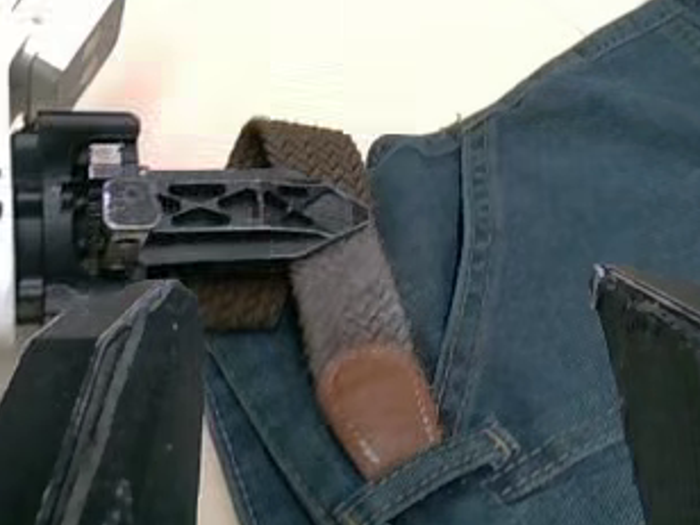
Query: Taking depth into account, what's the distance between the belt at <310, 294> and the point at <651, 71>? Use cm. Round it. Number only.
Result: 18
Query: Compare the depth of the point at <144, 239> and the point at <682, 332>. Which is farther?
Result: point at <144, 239>
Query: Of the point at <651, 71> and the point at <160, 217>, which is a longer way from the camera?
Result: point at <651, 71>
